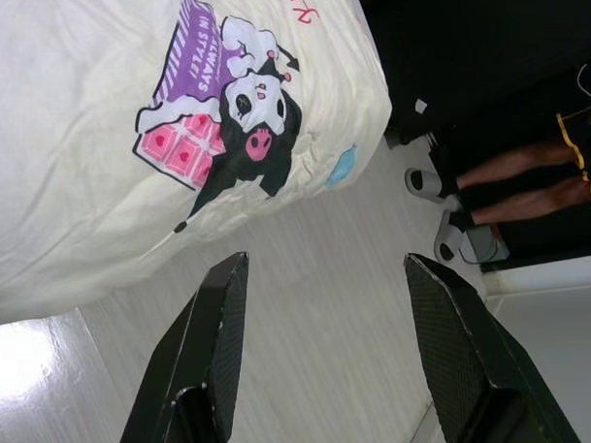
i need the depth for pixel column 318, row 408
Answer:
Approximately 1.017 metres.
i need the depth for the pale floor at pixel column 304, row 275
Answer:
Approximately 1.083 metres.
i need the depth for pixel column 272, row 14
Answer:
Approximately 0.452 metres.
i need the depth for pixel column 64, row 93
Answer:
Approximately 0.254 metres.
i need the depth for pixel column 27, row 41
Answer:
Approximately 0.246 metres.
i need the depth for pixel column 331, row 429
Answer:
Approximately 1.033 metres.
